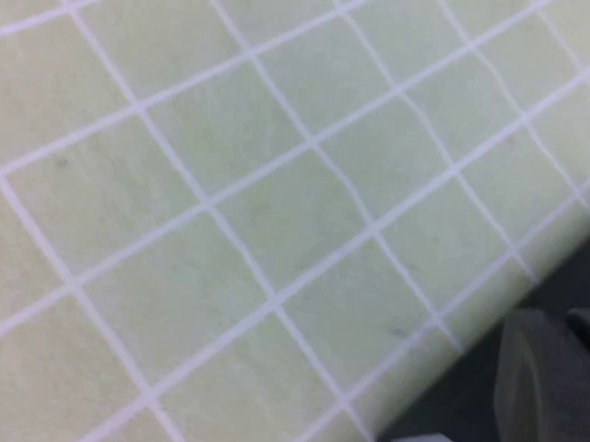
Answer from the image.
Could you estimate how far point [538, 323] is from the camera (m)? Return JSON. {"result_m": 0.105}
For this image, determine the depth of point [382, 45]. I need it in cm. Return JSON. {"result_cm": 26.3}
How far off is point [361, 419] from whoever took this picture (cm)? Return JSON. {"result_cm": 21.8}
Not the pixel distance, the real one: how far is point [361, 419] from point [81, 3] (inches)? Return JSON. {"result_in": 6.6}
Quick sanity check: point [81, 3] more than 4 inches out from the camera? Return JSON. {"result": true}
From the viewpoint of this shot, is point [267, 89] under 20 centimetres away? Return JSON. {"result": false}
